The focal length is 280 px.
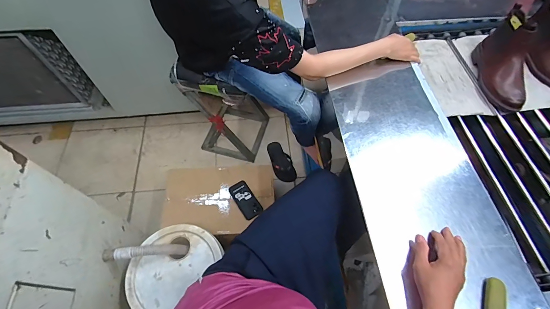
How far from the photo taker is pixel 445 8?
1016 mm

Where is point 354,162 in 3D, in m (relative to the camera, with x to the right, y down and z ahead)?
(0.191, 0.018, 0.679)

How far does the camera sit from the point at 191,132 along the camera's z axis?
157.2 centimetres

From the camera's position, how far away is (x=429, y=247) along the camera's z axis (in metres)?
0.543

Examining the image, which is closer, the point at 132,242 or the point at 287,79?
the point at 287,79

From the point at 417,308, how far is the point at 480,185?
0.337 meters

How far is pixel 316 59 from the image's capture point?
0.757m

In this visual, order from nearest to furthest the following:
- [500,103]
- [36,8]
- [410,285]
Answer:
1. [410,285]
2. [500,103]
3. [36,8]

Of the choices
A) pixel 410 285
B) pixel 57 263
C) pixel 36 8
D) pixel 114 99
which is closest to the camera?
pixel 410 285

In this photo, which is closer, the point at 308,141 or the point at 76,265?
the point at 76,265

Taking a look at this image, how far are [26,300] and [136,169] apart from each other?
0.905m

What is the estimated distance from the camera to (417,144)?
71.1 cm

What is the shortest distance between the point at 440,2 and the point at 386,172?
0.768 m

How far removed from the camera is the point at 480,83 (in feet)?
2.705

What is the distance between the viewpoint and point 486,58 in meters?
0.812

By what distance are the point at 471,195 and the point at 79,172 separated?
1632mm

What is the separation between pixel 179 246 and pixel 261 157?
65.7cm

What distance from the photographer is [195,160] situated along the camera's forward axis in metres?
1.497

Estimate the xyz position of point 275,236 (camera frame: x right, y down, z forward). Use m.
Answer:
(0.003, 0.173, 0.603)

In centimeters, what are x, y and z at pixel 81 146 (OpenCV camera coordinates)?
(-101.8, -4.8, 153.4)

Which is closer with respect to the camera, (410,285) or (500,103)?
(410,285)

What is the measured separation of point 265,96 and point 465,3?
0.810 metres

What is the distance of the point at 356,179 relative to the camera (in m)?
0.668
